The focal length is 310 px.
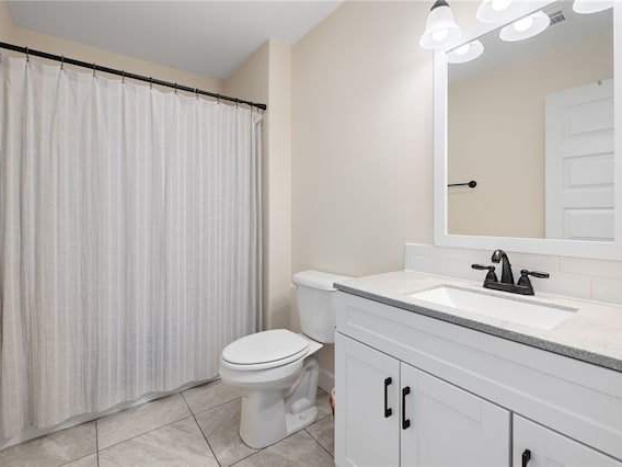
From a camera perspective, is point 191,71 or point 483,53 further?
point 191,71

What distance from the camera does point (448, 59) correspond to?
4.61ft

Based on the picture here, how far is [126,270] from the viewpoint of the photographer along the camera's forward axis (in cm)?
181

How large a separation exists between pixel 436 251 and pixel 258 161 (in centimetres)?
145

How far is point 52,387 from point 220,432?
91 cm

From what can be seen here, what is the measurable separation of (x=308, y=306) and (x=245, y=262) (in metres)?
0.65

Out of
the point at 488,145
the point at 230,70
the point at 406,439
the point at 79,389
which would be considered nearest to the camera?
the point at 406,439

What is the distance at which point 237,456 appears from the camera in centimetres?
148

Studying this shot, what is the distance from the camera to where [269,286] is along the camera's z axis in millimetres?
2286

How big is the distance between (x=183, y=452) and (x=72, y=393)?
2.32 feet

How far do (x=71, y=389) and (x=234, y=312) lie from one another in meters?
0.98

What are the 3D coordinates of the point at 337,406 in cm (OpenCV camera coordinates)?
(11, 71, 128)

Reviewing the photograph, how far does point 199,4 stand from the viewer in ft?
6.09

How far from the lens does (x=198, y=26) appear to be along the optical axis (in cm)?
207

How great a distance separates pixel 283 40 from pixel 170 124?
1.04 meters

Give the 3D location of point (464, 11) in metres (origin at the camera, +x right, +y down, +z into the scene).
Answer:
(0.65, -0.95, 1.35)

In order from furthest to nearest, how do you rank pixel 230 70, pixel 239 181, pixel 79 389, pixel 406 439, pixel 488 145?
pixel 230 70 > pixel 239 181 > pixel 79 389 > pixel 488 145 > pixel 406 439

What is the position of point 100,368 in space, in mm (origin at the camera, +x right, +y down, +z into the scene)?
(-1193, 764, 1720)

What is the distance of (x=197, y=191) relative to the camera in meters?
2.03

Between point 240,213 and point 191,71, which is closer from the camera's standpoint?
point 240,213

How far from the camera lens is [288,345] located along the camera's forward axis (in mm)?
1631

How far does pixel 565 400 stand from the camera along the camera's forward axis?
69cm

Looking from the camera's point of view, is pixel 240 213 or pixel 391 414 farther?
pixel 240 213
